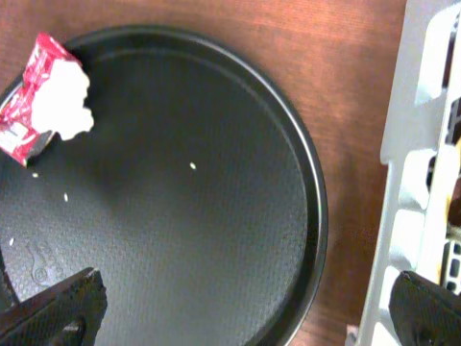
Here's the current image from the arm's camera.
the white tissue scrap near (61, 115) left-right offset from the fingertips (inches; positive means left)	+6.9
the red wrapper near (11, 131) lateral offset from jaws (inches; positive means left)	+9.3
tool tip to the red wrapper near (11, 131) along axis (inches)	8.7
the white tissue scrap near (61, 115) forward separation from the gripper tips along the gripper's pointing direction (inches)	8.3
